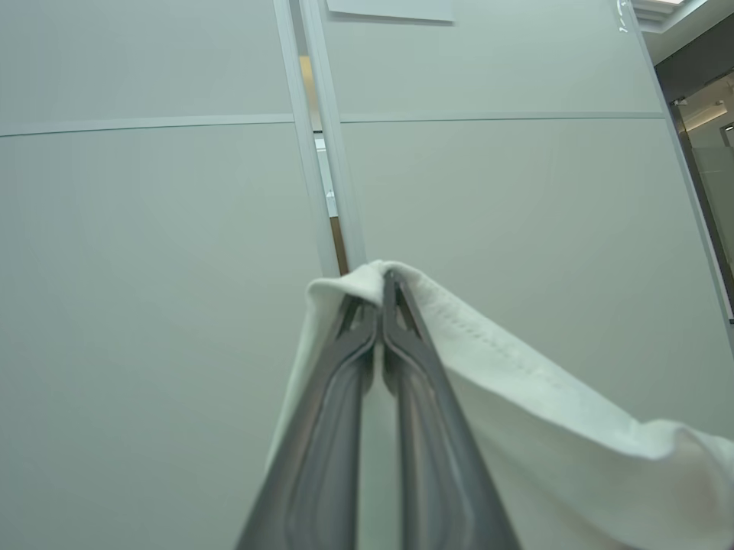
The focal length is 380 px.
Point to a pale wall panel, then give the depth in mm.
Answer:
(105, 230), 563 mm

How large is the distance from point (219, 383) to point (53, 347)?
24.0cm

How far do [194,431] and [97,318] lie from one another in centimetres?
22.5

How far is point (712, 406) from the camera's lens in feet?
2.843

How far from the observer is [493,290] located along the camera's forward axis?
76.4cm

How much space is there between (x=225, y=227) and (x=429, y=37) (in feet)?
1.946

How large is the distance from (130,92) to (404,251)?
545 millimetres

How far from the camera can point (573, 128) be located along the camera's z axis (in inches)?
34.17

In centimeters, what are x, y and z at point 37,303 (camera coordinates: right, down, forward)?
(-48.2, 4.2, 52.5)

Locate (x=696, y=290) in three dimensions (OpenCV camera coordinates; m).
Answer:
(0.798, 0.038, 0.875)

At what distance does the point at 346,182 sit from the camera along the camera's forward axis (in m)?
0.690

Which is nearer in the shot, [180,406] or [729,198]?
[180,406]

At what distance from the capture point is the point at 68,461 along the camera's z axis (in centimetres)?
51.6

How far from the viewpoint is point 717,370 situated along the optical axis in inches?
33.96

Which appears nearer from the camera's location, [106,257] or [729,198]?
[106,257]

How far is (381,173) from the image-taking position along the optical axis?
71.8 cm

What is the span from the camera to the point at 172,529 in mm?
547

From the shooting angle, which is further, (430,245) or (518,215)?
(518,215)
